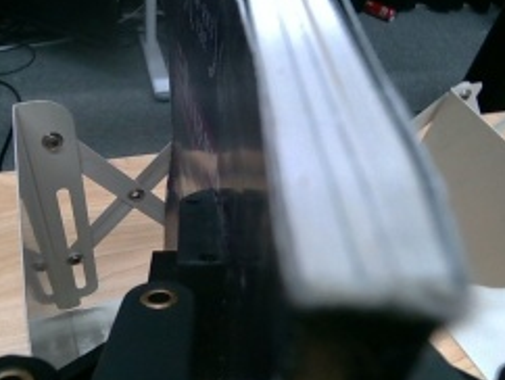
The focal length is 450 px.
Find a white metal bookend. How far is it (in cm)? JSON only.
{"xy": [53, 159], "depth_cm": 21.8}
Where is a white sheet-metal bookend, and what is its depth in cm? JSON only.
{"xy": [155, 61], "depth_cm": 164.4}
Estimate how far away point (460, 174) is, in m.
0.26
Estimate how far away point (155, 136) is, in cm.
141.4
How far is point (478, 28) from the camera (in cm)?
206.5
